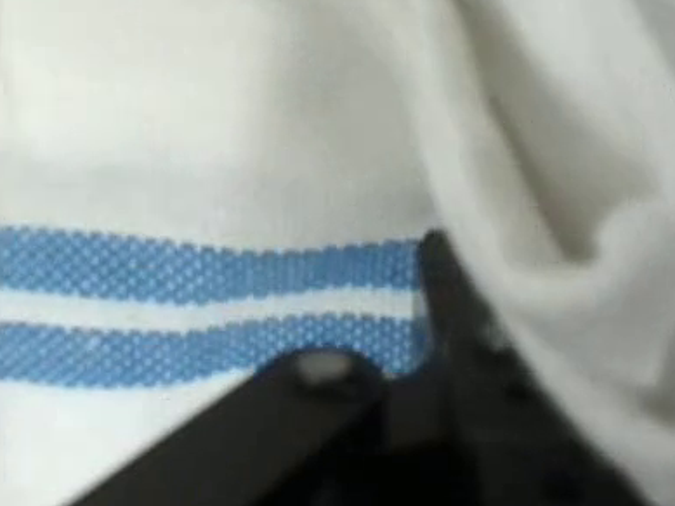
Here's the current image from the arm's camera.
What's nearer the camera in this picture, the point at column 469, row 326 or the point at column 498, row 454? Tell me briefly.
The nearer one is the point at column 498, row 454.
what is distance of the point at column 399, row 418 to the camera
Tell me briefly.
About 124 mm from the camera.
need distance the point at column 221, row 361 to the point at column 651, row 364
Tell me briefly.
Approximately 65 mm.
